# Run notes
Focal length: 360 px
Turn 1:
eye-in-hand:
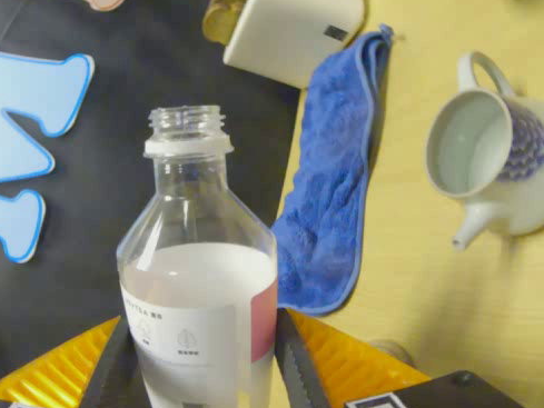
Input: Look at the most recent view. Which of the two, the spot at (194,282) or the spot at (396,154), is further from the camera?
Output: the spot at (396,154)
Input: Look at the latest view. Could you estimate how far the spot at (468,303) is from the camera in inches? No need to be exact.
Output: approximately 8 inches
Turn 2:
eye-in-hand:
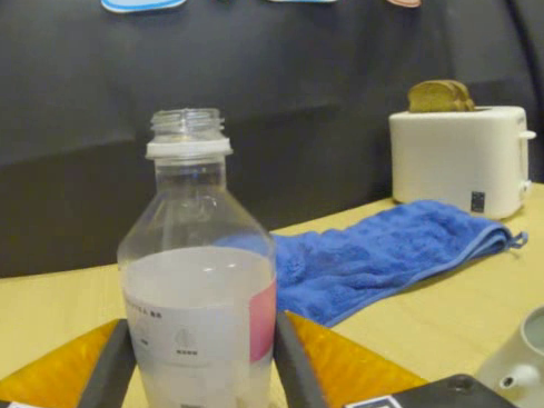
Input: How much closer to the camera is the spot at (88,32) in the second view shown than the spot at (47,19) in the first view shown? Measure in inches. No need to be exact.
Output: 5 inches
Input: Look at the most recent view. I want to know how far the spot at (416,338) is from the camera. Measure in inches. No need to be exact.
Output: approximately 10 inches
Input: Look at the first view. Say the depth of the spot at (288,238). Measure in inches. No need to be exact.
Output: approximately 17 inches
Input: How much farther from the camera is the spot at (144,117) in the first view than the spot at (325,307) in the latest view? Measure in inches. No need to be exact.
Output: 9 inches
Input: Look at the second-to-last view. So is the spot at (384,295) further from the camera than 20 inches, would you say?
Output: no
